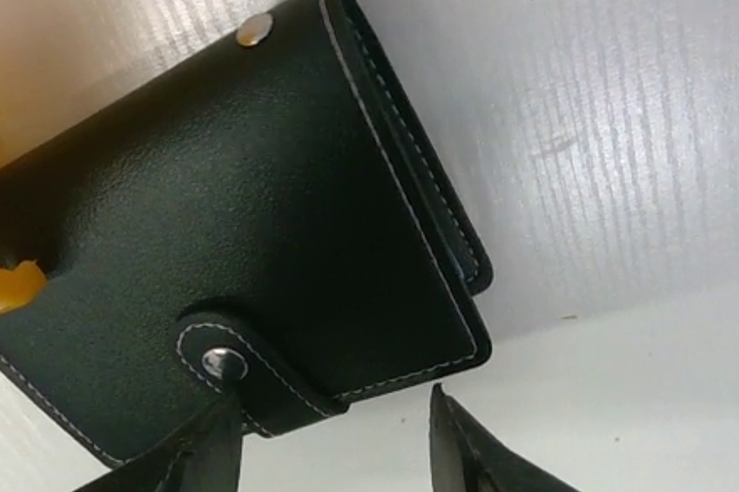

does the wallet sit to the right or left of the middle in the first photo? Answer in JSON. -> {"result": "left"}
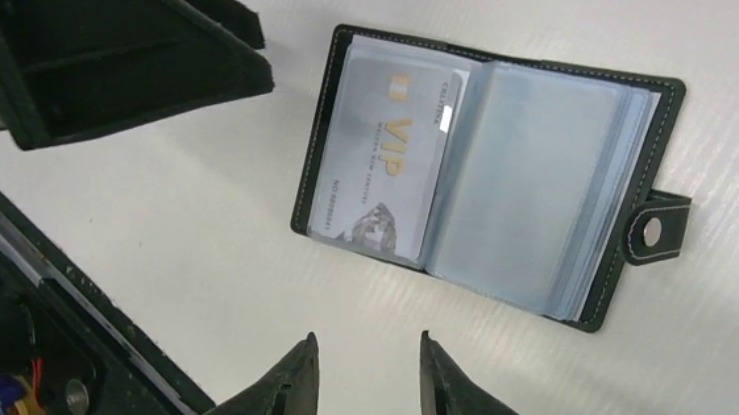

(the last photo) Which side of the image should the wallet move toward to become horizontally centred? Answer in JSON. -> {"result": "left"}
